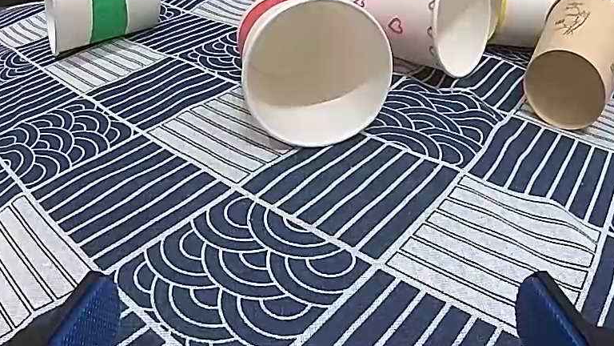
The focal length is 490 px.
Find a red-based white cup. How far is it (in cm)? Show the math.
Location: (314, 58)
Endpoints: (241, 71), (392, 71)
Size in the image = 392 − 241 = 151 px
Physical size ≈ 7.5 cm
Distance from the camera = focal length × physical size ÷ size in the image = 490 × 7.5 ÷ 151 = 24.3 cm
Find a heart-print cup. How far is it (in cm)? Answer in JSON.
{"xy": [434, 12], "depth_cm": 26.8}
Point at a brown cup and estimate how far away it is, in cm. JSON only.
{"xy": [585, 48], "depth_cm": 23.8}
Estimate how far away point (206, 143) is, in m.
0.251
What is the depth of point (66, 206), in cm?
20.6
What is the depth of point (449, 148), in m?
0.246
